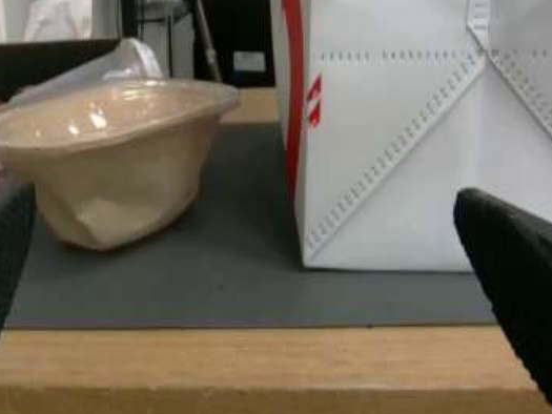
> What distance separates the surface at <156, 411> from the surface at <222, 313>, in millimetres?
roughly 59 mm
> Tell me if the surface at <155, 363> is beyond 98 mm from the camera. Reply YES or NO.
YES
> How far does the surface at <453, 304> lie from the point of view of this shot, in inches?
roughly 10.9 in
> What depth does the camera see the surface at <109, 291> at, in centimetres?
roughly 28.3 cm
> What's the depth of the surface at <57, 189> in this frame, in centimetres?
roughly 27.8 cm
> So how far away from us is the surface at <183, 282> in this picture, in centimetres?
roughly 29.3 cm
